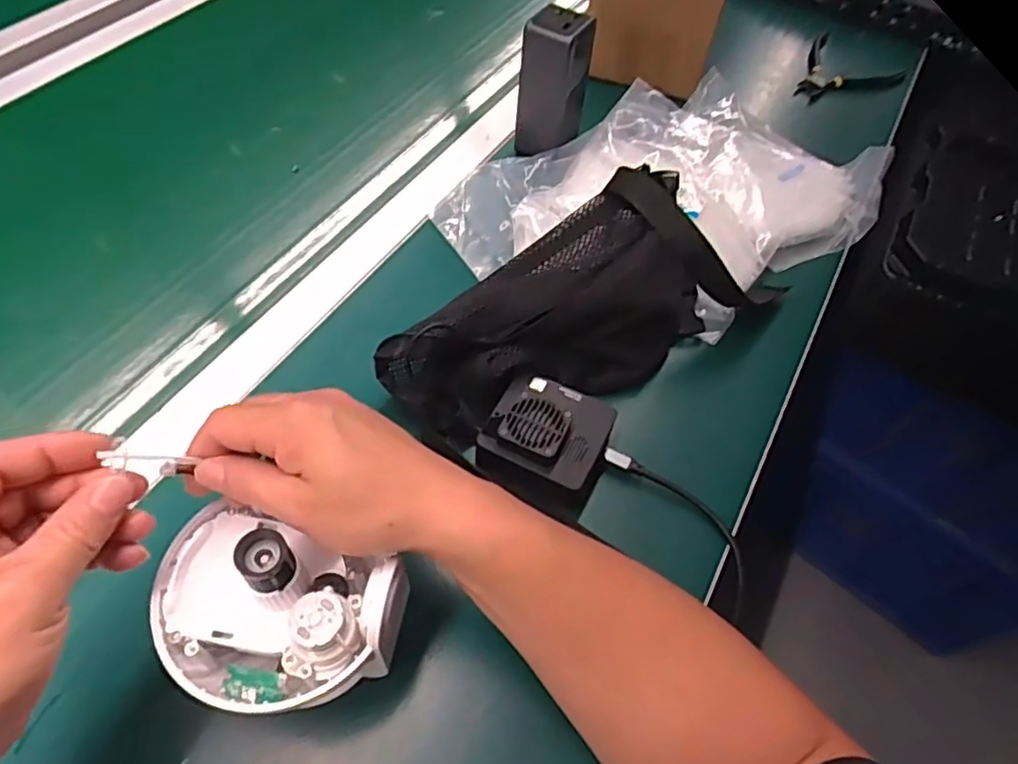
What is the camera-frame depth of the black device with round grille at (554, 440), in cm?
44.2
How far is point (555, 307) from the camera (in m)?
0.44
